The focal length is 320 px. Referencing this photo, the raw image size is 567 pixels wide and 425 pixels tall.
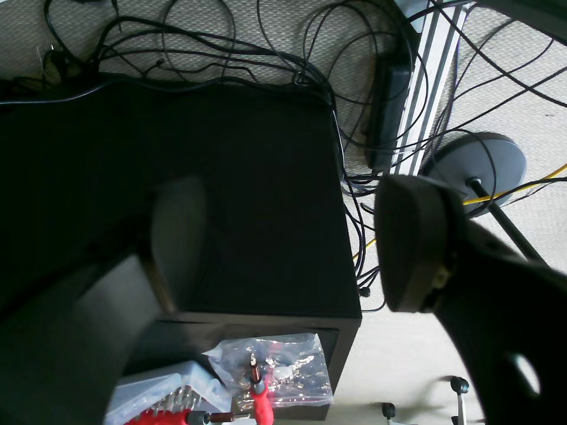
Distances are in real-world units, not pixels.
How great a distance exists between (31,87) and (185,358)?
63.7 centimetres

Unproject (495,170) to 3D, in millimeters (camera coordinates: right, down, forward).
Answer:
(477, -95, 697)

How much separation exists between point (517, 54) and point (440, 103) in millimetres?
155

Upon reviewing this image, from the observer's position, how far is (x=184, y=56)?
59.0cm

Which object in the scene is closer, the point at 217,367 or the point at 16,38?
the point at 217,367

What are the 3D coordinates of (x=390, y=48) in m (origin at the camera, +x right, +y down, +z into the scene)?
(0.190, -0.290, 0.561)

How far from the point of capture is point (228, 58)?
59.0 cm

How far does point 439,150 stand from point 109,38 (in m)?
0.678

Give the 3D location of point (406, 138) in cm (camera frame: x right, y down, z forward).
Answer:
(24.7, -14.8, 63.2)

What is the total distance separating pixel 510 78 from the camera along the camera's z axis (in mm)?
606

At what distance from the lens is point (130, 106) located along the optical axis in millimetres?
493

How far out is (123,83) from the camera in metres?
0.560

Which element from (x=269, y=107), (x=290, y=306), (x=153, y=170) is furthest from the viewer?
(x=269, y=107)

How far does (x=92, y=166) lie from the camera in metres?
0.370

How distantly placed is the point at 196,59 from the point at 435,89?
17.42 inches

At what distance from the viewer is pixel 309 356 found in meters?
0.262

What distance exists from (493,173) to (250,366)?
2.281 ft

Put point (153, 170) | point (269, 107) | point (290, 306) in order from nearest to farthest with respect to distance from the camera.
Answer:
1. point (290, 306)
2. point (153, 170)
3. point (269, 107)

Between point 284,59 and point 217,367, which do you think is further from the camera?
point 284,59

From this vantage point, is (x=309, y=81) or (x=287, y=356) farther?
(x=309, y=81)

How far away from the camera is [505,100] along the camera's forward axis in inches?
24.77

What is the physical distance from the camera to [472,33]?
57.2 cm

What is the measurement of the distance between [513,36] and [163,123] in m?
0.633
